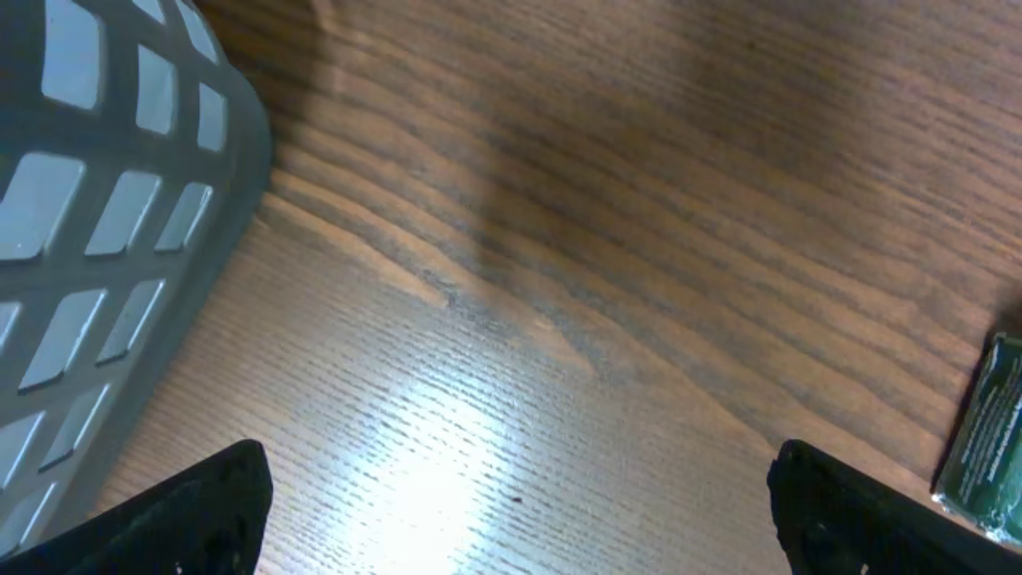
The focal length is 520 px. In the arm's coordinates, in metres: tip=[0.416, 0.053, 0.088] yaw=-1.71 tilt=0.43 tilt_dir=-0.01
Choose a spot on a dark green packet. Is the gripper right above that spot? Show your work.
Dark green packet: at (978, 489)
Spot straight below the gripper: (529, 371)
Gap right in the picture ≈ 0.151 m
Gap up in the picture ≈ -0.034 m
Picture right, in the arm's axes = (cos(yaw), sin(yaw)) = (cos(-1.71), sin(-1.71)) = (-0.139, -0.990)
Picture up, in the arm's axes = (-sin(yaw), cos(yaw)) = (0.990, -0.139)
Move = gap right × picture right + gap up × picture up = 0.151 × (-0.139, -0.990) + (-0.034) × (0.990, -0.139) = (-0.055, -0.145) m
Goal = tip + move = (0.416, 0.053) + (-0.055, -0.145) = (0.361, -0.092) m
Distance to move = √((-0.055)² + (-0.145)²) = 0.155 m
Lined up (within 0.02 m)? 0.155 ≥ 0.02, so no
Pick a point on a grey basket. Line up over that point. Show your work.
Grey basket: at (136, 130)
Spot straight below the gripper: (529, 371)
Gap right in the picture ≈ -0.089 m
Gap up in the picture ≈ 0.069 m
Picture right, in the arm's axes = (cos(yaw), sin(yaw)) = (cos(-1.71), sin(-1.71)) = (-0.139, -0.990)
Picture up, in the arm's axes = (-sin(yaw), cos(yaw)) = (0.990, -0.139)
Move = gap right × picture right + gap up × picture up = -0.089 × (-0.139, -0.990) + 0.069 × (0.990, -0.139) = (0.081, 0.079) m
Goal = tip + move = (0.416, 0.053) + (0.081, 0.079) = (0.497, 0.132) m
Distance to move = √(0.081² + 0.079²) = 0.113 m
Lined up to begin with (within 0.02 m)? 0.113 ≥ 0.02, so no
